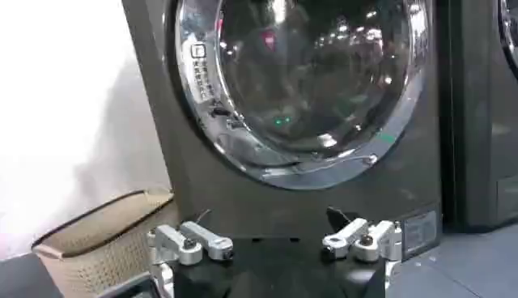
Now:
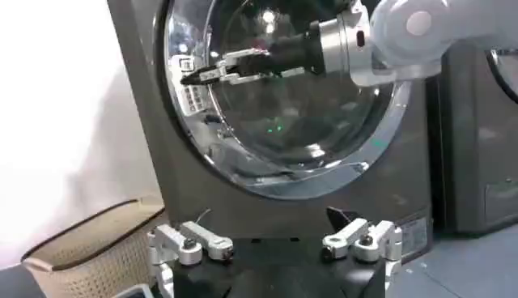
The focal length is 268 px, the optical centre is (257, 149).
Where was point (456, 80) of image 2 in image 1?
[471, 73]
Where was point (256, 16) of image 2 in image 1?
[267, 4]
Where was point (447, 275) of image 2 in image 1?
[456, 270]
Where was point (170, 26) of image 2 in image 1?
[182, 14]
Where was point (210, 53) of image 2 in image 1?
[220, 43]
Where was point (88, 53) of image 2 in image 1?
[97, 43]
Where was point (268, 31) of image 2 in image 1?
[277, 19]
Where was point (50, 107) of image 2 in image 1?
[59, 97]
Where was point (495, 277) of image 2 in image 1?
[505, 273]
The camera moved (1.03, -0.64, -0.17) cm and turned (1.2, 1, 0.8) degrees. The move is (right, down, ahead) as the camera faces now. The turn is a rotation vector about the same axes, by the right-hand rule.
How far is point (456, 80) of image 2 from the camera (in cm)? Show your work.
Match in image 1: (471, 73)
Lens distortion: small
Corrected for the turn = (471, 73) rotated by (-1.2, -1, -0.8) degrees = (461, 77)
Parallax in x = 461 - 456 = 5 px, too small to triangulate
Depth ≈ 65.0 cm
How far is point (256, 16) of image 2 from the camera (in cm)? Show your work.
Match in image 1: (267, 4)
Lens distortion: small
Corrected for the turn = (267, 4) rotated by (-1.2, -1, -0.8) degrees = (260, 11)
Parallax in y = 11 - 16 = -5 px, too small to triangulate
Depth ≈ 51.5 cm
